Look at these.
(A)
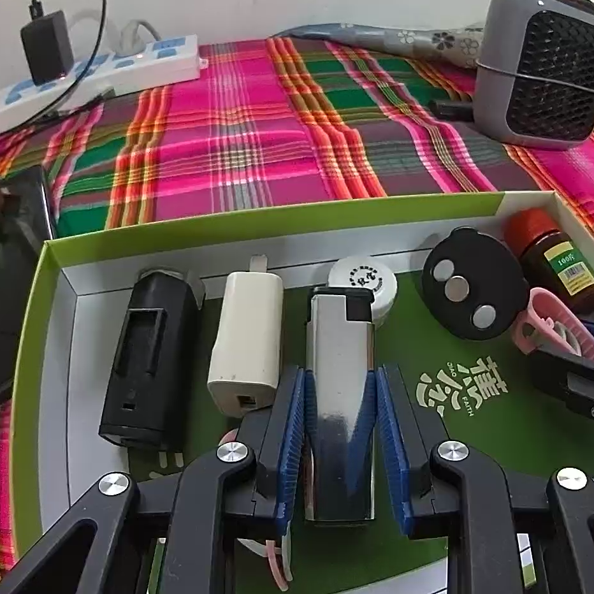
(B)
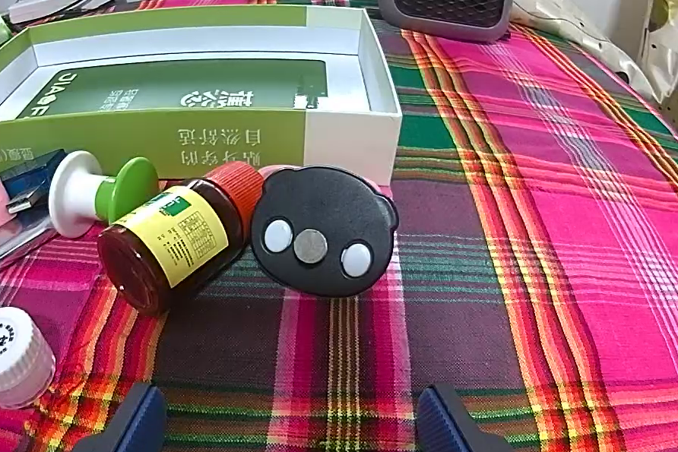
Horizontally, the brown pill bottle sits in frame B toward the left.
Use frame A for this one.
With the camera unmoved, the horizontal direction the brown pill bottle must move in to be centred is left.
